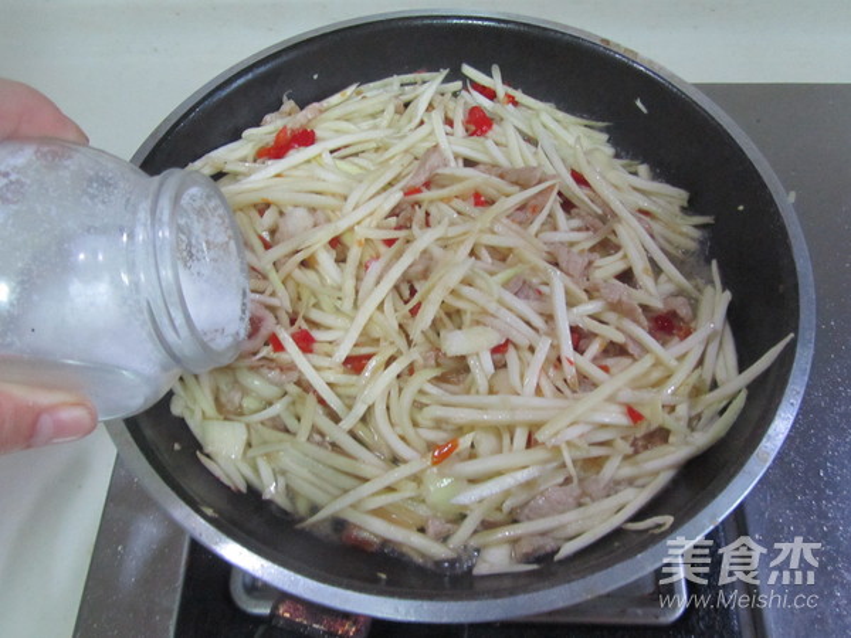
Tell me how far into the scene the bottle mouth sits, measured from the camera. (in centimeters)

33.0 centimetres.

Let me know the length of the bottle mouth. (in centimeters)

6.7 centimetres.

